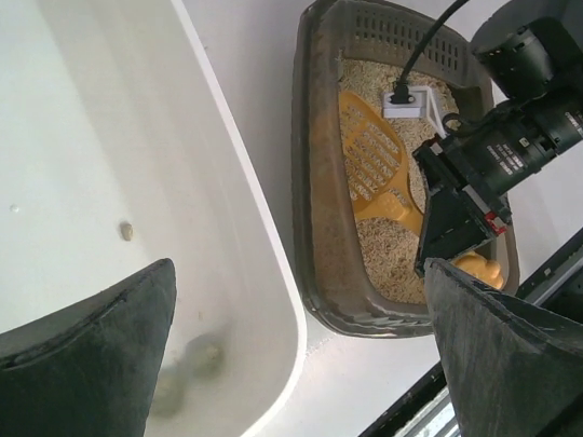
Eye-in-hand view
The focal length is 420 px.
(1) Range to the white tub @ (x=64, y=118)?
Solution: 36.2cm
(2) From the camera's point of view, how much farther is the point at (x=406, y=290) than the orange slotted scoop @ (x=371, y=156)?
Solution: 6.5cm
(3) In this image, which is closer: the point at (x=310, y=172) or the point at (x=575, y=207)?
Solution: the point at (x=310, y=172)
